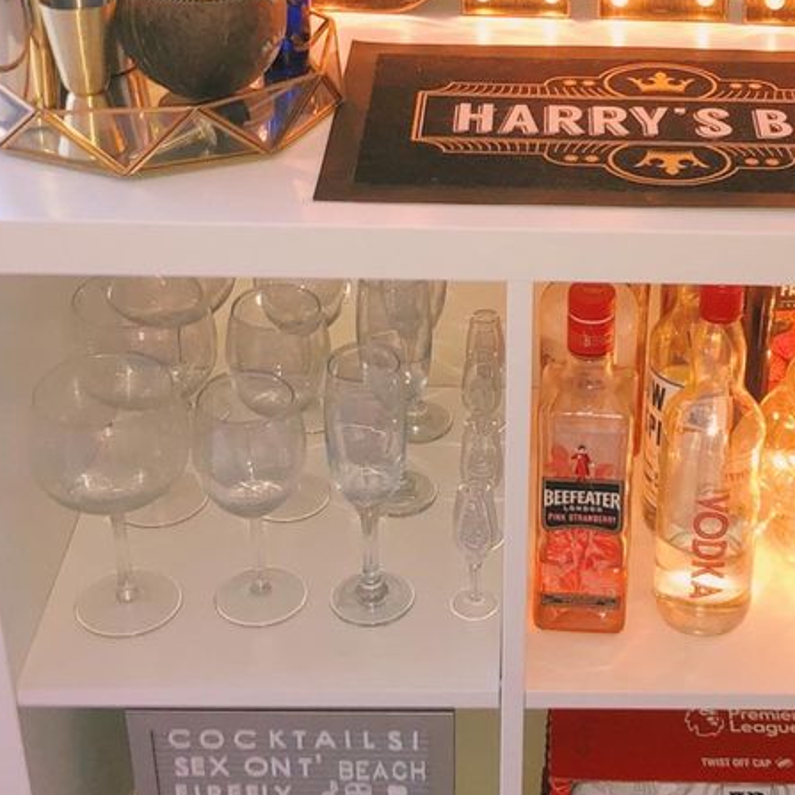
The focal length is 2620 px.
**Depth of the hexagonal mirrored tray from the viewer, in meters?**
1.75 meters.

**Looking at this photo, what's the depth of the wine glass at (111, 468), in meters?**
1.87 meters.

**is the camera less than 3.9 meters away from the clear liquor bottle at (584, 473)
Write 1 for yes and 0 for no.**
1

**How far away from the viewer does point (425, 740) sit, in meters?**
1.96 meters.

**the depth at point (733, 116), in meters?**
1.81 meters.

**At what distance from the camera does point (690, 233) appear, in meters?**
1.69 meters.

